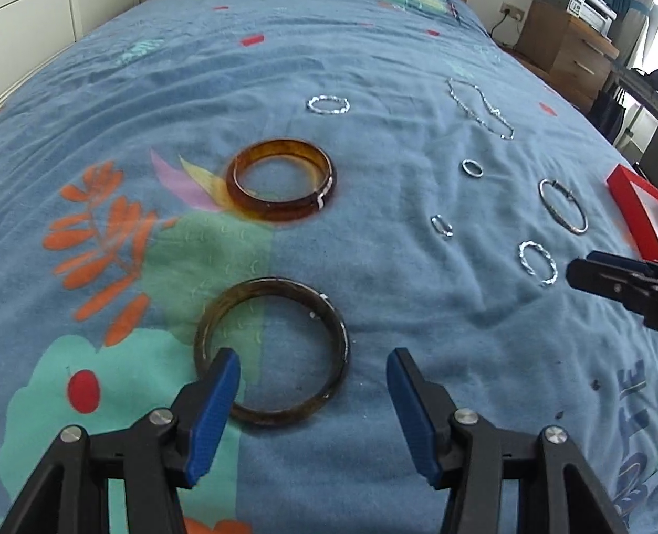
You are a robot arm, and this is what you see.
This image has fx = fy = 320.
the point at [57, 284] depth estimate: 5.7 inches.
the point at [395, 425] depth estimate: 5.4 inches.
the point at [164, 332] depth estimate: 5.7 inches.
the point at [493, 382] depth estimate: 6.1 inches.
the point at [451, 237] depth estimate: 8.1 inches.
